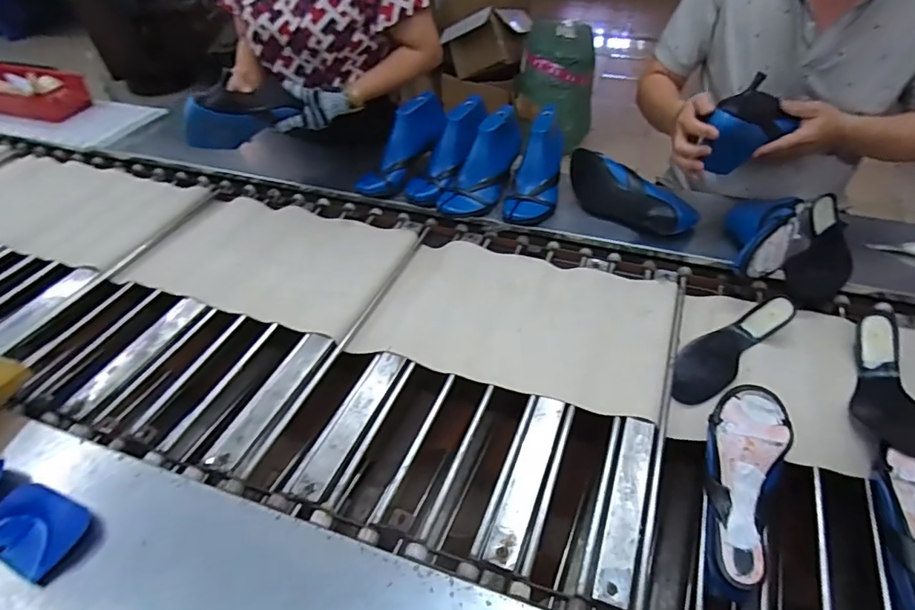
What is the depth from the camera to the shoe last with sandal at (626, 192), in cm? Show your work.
Edge pixels: (570, 159), (697, 222)
Real size parallel to the image plane ≈ 28.2 cm
Apparent size = sqrt((697 - 570)^2 + (222 - 159)^2) = 142 px
Focal length ≈ 500 px
Distance from the camera = focal length * real size / apparent size = 500 * 28.2 / 142 = 99.3 cm
